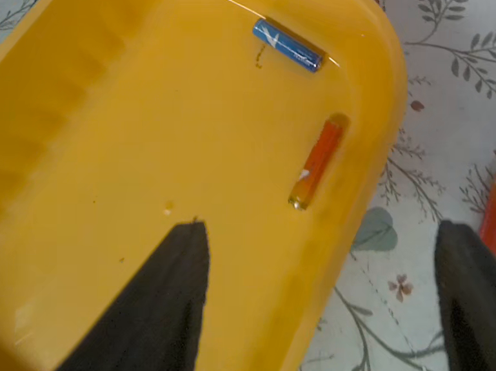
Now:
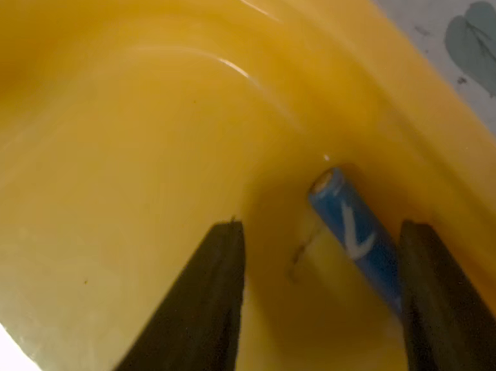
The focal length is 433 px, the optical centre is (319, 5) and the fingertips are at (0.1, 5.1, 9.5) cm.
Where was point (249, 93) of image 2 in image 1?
[220, 2]
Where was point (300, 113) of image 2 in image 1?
[244, 1]
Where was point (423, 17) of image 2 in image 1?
out of view
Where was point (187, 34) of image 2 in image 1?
out of view
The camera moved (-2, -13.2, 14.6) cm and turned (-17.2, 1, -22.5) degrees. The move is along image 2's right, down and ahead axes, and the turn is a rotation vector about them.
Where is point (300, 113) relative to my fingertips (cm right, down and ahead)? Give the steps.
Match in image 1: (244, 1)
Lens distortion: small
With the camera's turn undone = (244, 1) rotated by (17.2, -1, 22.5) degrees = (266, -163)
Shift in y = -163 - 113 = -276 px
Pixels from centre = -163 - 5 = -168 px
Depth = (focal length * move down - pixels from centre * move ahead) / shift = (433 * (-13.2) - (-168) * 14.6) / (-276) = (-5715.6 - (-2452.8)) / (-276) = -3262.8 / (-276) = 11.8 cm
Right of the camera ~ -0.5 cm
Down from the camera ~ 2.7 cm
Offset = (right, down, depth) - fingertips = (-0.5, 2.7, 11.8) - (0.1, 5.1, 9.5) = (-0.6, -2.4, 2.3) cm
If I closed now, would that point be between the fingertips? no
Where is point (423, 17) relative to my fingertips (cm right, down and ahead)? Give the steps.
Match in image 1: out of view, so can't triangulate
Estimated depth ~ 12.2 cm
Right of the camera = (x - centre x) * depth / focal length = (423 - 319) * 12.2 / 433 = 2.9 cm
Down from the camera = (y - centre y) * depth / focal length = (17 - 5) * 12.2 / 433 = 0.3 cm
Offset = (right, down, depth) - fingertips = (2.9, 0.3, 12.2) - (0.1, 5.1, 9.5) = (2.8, -4.8, 2.7) cm
If I closed now, would that point be between the fingertips? no
